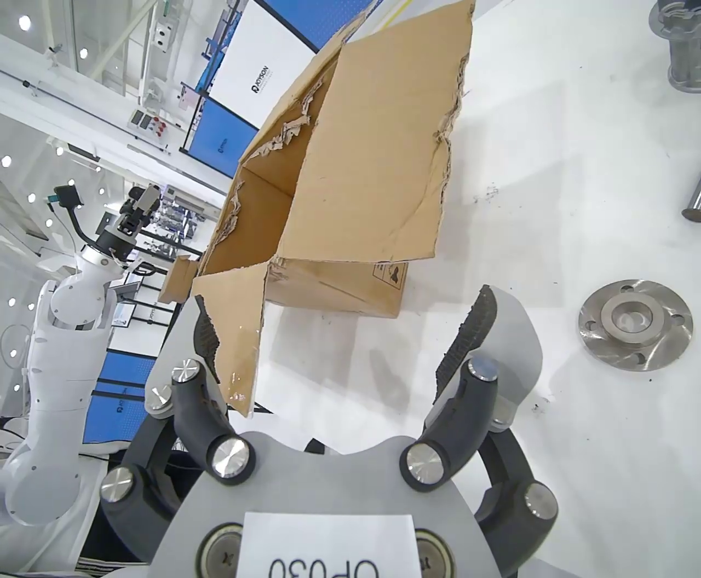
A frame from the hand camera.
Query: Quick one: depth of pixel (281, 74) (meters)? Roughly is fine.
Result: ~2.93 m
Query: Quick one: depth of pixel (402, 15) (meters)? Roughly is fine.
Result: ~2.02 m
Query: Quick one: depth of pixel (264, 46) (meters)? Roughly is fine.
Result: ~2.67 m
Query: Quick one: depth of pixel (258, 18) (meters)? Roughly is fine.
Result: ~2.42 m
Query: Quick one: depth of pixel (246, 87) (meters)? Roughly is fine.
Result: ~3.15 m
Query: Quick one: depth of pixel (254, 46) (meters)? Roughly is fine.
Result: ~2.68 m
